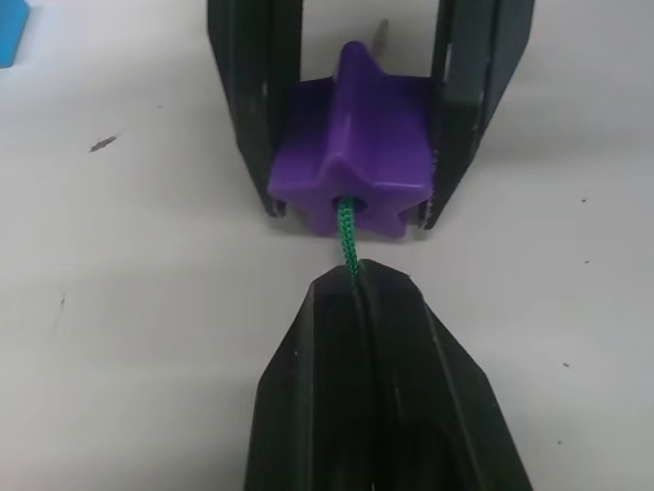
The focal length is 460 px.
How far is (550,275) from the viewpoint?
0.10m

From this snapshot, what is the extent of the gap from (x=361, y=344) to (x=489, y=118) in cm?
4.7

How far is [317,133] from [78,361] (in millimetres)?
72

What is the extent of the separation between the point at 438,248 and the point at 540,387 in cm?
3.4

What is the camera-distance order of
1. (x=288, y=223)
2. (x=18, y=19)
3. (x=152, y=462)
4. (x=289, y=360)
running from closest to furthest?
(x=289, y=360), (x=152, y=462), (x=288, y=223), (x=18, y=19)

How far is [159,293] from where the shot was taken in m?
0.10

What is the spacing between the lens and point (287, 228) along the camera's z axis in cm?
10.9

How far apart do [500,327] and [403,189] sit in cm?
3.5

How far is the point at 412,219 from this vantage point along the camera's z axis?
10.7 cm

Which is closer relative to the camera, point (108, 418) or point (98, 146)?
point (108, 418)

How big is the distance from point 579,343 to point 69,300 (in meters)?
0.11

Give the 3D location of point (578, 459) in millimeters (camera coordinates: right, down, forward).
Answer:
(45, 38, 84)

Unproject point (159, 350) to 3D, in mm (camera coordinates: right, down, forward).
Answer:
(-36, 23, 99)

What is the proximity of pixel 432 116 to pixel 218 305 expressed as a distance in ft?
0.20

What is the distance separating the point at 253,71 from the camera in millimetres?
85

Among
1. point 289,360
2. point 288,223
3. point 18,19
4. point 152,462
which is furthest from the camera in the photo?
point 18,19

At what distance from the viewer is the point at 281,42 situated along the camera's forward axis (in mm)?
89

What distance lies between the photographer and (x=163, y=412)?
9.3cm

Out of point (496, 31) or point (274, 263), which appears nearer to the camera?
point (496, 31)

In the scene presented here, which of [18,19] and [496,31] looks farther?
[18,19]

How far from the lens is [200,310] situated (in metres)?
0.10

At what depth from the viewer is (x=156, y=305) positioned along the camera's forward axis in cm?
10.4

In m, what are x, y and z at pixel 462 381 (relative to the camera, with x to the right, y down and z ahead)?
(0.018, 0.018, 0.064)
